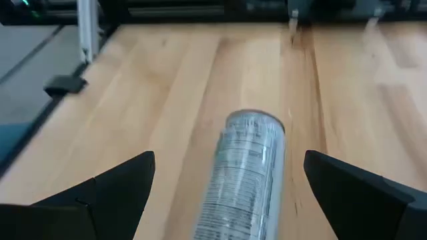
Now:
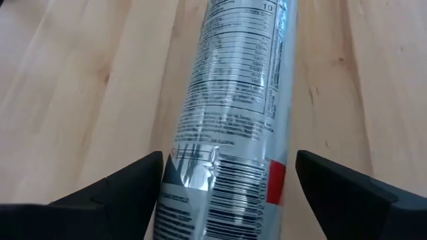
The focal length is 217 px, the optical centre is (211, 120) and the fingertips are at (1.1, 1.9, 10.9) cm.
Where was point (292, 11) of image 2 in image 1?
[280, 153]
